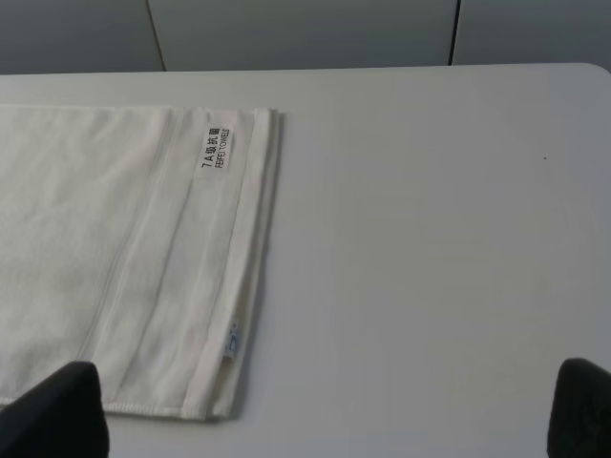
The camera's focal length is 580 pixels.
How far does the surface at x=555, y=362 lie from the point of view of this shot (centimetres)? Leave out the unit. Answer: 39.7
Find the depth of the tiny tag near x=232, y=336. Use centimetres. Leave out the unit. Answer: 41.2
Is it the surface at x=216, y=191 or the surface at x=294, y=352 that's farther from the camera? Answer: surface at x=216, y=191
